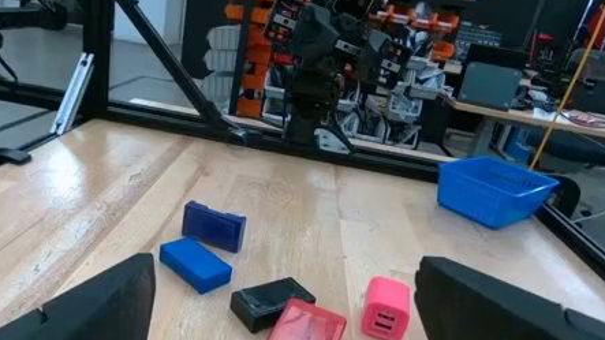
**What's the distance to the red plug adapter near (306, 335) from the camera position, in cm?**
29.9 centimetres

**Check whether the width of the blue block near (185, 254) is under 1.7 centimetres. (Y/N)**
N

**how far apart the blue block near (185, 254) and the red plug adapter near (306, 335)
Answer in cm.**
13.7 centimetres

